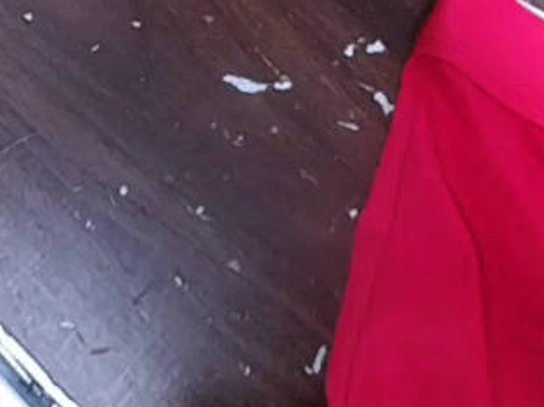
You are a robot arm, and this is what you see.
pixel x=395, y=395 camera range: 0.141 meters
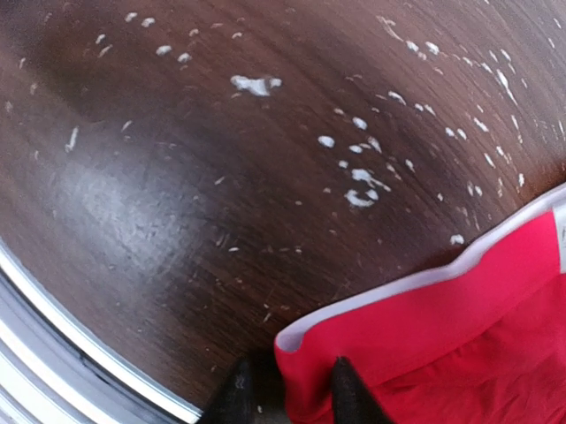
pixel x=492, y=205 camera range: 0.102 meters
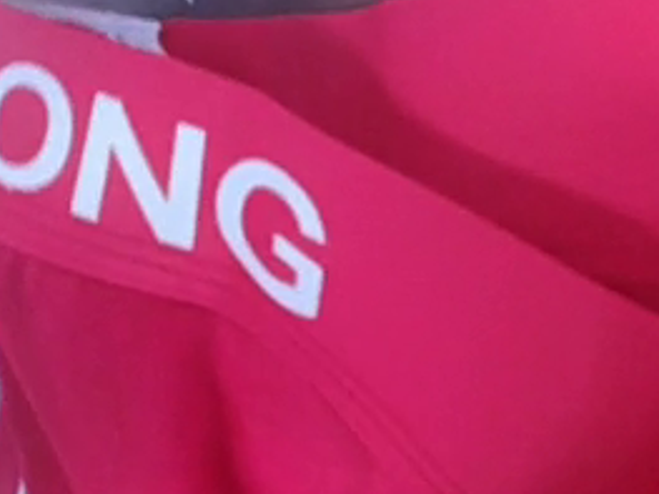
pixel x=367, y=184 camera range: 0.099 meters
